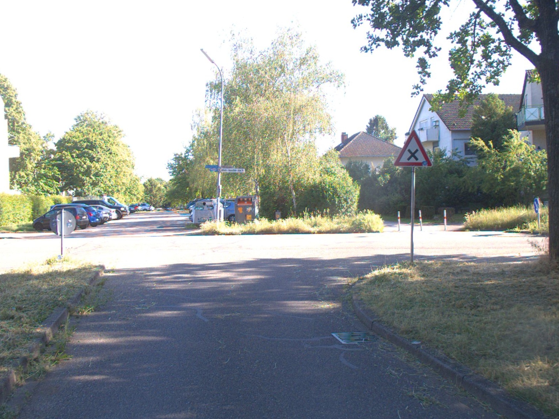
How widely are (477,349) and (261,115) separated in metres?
29.9

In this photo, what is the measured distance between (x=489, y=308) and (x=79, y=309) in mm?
5518

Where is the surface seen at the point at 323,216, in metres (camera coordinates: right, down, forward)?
(2.68, 0.37, 35.52)

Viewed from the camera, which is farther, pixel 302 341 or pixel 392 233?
pixel 392 233

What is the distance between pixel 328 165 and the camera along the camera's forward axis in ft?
124

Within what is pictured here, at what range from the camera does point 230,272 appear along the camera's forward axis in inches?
518

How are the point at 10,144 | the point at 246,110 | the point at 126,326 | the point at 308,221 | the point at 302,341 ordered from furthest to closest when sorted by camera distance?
the point at 10,144 → the point at 246,110 → the point at 308,221 → the point at 126,326 → the point at 302,341

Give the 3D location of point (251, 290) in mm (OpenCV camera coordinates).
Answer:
(-500, 1397, 10579)

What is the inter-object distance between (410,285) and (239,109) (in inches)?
1205

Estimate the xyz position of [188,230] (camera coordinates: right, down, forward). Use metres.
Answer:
(-5.30, 1.16, 34.08)

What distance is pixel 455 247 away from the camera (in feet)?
58.3

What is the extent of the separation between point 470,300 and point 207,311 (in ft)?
12.2

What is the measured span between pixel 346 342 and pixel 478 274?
4.41m

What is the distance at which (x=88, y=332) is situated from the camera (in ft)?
24.1

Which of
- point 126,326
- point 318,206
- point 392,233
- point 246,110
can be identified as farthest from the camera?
point 246,110

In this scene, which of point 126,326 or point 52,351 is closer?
point 52,351

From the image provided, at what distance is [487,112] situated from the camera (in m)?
48.4

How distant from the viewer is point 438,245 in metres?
18.6

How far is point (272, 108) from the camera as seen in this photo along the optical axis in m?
35.3

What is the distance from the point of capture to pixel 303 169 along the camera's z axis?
1356 inches

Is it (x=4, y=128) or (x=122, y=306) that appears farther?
(x=4, y=128)

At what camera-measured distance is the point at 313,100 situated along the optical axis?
34.7 meters

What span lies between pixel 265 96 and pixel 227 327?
3507 centimetres
